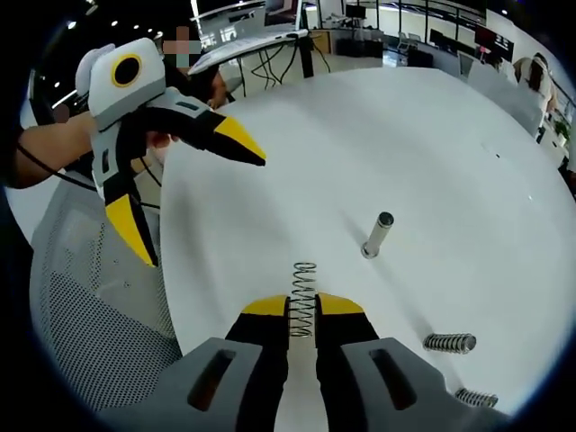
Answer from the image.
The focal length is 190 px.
the spot at pixel <290, 112> distance from lens: 33 centimetres
depth reading for the spot at pixel <391, 165>: 22 centimetres
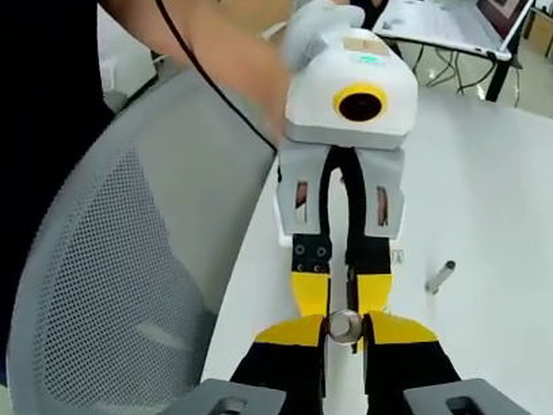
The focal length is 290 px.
the spot at pixel <194, 289> distance from lens: 30 centimetres
depth reading for the spot at pixel <254, 157>: 39 centimetres
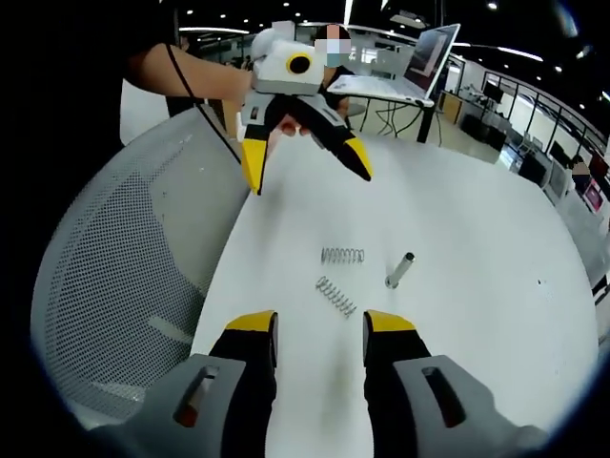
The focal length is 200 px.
the spot at pixel <451, 106> distance from lens: 339 centimetres
depth reading for the spot at pixel <314, 369>: 16 centimetres
